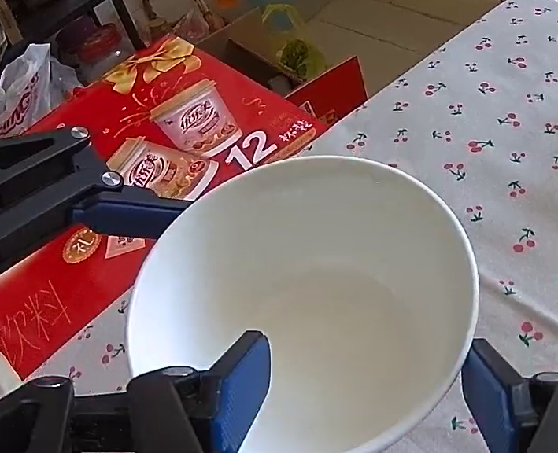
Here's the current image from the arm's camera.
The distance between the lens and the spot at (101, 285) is 44.3cm.
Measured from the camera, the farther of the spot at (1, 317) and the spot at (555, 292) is the spot at (1, 317).
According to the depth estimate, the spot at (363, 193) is 18.0cm from the camera.
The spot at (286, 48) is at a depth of 141.1cm.
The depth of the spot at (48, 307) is 44.5cm.
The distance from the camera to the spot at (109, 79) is 65.2cm.
